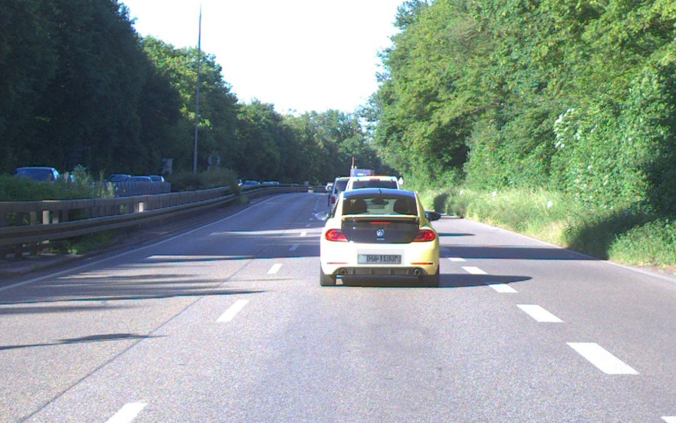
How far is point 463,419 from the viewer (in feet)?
42.3

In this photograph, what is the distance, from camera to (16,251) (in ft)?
112

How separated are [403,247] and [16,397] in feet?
45.3

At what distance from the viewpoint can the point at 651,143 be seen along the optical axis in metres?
50.7

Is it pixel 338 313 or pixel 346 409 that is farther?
pixel 338 313

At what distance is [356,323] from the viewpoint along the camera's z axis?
2135 cm

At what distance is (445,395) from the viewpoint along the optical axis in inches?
565

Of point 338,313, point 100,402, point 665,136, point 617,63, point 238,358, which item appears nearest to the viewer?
point 100,402

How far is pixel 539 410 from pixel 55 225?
82.5ft

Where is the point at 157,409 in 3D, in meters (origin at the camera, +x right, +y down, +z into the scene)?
(-1.24, 1.34, 13.31)

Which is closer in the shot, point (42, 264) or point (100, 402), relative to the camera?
point (100, 402)

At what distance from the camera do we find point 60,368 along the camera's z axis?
16.1 meters

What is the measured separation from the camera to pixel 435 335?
64.6 ft

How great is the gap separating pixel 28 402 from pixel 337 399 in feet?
7.21

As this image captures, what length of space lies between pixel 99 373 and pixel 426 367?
9.23ft

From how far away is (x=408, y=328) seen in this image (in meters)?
20.4

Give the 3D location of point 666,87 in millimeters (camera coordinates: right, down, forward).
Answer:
(8550, -3205, 50084)

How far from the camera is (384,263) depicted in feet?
90.3

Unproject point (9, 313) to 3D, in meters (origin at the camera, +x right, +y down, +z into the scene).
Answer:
(-3.83, 1.18, 22.68)

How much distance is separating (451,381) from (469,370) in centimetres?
96

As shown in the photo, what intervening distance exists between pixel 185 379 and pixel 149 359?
1.84 metres

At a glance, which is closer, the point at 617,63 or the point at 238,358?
the point at 238,358

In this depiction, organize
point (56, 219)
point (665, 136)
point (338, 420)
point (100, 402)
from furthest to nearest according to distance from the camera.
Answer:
point (665, 136) → point (56, 219) → point (100, 402) → point (338, 420)
